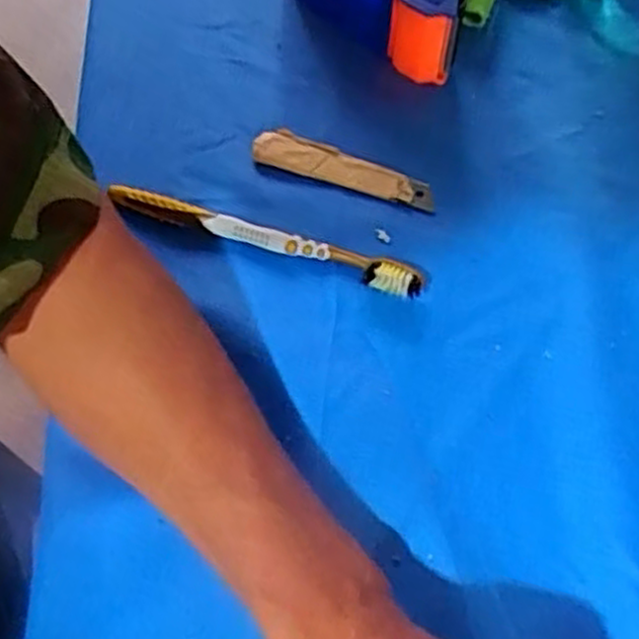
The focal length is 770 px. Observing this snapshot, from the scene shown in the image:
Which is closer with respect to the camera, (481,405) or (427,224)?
(481,405)

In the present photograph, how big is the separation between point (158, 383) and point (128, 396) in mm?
15

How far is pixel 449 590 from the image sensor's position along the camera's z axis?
352 millimetres

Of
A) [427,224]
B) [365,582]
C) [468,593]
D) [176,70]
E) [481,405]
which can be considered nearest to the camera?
[365,582]

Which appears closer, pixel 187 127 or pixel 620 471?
pixel 620 471

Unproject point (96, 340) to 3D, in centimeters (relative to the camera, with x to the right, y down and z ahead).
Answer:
(-9.7, 0.9, 34.0)

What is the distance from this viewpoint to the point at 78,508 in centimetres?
37.1

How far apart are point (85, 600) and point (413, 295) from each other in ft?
0.694

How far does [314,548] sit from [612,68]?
355 millimetres

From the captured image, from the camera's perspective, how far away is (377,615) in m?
0.305

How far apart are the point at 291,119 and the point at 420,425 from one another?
0.664ft

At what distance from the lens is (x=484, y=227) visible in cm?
43.2

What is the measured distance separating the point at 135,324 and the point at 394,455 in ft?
0.456

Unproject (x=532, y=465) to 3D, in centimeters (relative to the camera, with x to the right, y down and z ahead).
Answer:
(10.4, 7.1, 38.0)

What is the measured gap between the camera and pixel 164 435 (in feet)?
1.093

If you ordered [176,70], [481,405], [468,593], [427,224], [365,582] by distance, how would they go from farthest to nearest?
1. [176,70]
2. [427,224]
3. [481,405]
4. [468,593]
5. [365,582]

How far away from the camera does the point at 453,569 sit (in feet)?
1.166

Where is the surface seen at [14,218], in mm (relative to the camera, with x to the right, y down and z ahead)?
(-122, -41, 310)

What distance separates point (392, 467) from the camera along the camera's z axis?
377mm

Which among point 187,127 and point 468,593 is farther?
point 187,127

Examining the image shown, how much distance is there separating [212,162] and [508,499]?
0.819 feet

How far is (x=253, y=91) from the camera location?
0.474 m

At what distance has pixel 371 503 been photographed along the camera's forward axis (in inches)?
14.48
